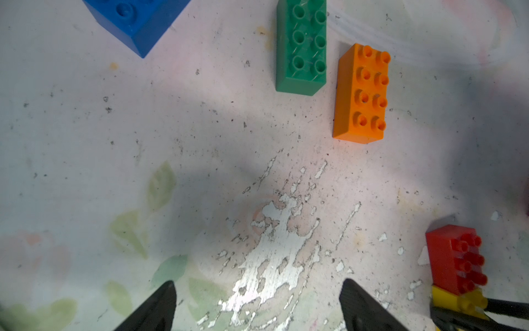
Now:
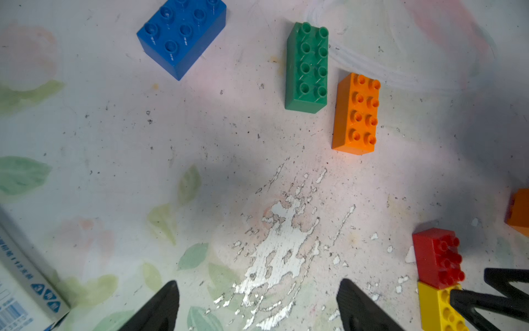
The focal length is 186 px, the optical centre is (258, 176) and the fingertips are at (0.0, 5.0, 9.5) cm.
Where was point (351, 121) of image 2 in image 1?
[356, 103]
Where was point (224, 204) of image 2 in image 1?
[205, 207]
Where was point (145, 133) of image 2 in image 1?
[103, 124]
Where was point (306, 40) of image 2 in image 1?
[299, 3]
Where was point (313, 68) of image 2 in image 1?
[308, 39]
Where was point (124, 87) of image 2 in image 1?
[73, 68]
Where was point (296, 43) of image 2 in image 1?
[287, 6]
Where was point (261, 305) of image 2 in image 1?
[253, 323]
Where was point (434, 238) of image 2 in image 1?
[452, 237]
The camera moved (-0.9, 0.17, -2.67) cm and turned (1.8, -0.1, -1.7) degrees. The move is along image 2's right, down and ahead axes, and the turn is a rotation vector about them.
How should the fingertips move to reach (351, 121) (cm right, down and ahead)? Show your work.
In image 1: (356, 103)
Lens distortion: small
Corrected for the turn = (356, 103) rotated by (-1.8, 0.1, 1.7) degrees = (357, 112)
Parallax in y = 112 - 121 = -9 px, too small to triangulate
Estimated depth ≈ 16.6 cm
Right of the camera ≈ 8.4 cm
Down from the camera ≈ -4.6 cm
Offset = (right, down, depth) - fingertips = (8.4, -4.6, 16.6) - (0.0, 5.0, 9.5) = (8.4, -9.6, 7.1) cm
Is that point where the fingertips would close? no
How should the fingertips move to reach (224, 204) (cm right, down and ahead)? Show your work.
In image 1: (205, 207)
Lens distortion: small
Corrected for the turn = (205, 207) rotated by (-1.8, 0.1, 1.7) degrees = (204, 211)
Parallax in x = 204 - 224 = -20 px
Pixels from centre = 204 - 258 = -54 px
Depth = (focal length · move right - pixels from centre · move ahead) / parallax = (186 · (-0.9) - (-54) · (-2.67)) / (-20) = (-167.4 - 144.18) / (-20) = -311.58 / (-20) = 15.6 cm
Right of the camera ≈ -2.9 cm
Down from the camera ≈ 2.2 cm
Offset = (right, down, depth) - fingertips = (-2.9, 2.2, 15.6) - (0.0, 5.0, 9.5) = (-2.9, -2.8, 6.1) cm
Is that point where the fingertips would close? no
